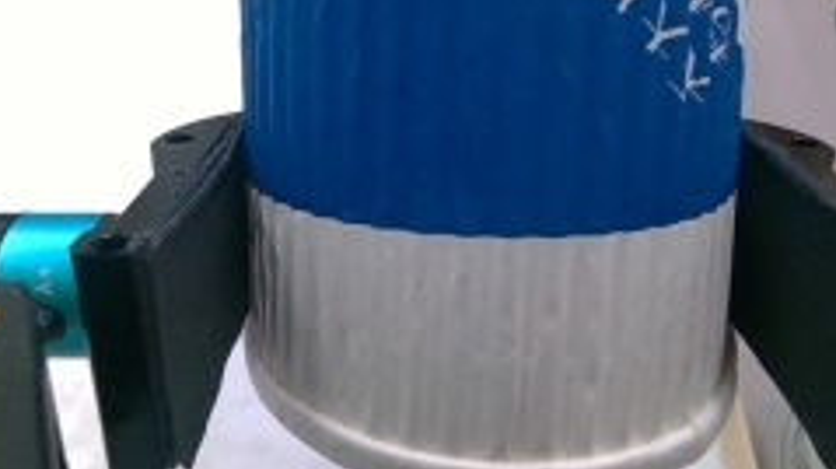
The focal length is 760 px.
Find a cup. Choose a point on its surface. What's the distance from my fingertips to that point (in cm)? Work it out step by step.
Where the fingertips would meet: at (483, 202), depth ≈ 11.2 cm
Cup: at (484, 57), depth ≈ 7.1 cm
Ahead = object depth - fingertip depth = 7.1 - 11.2 = -4.1 cm
Right of the fingertips ≈ -0.4 cm
Down from the fingertips ≈ -1.6 cm
Distance = √(ahead² + right² + down²) = √((-4.1)² + (-0.4)² + (-1.6)²) = 4.4 cm
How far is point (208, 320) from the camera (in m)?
0.083
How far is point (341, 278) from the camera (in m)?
0.080
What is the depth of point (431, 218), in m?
0.075
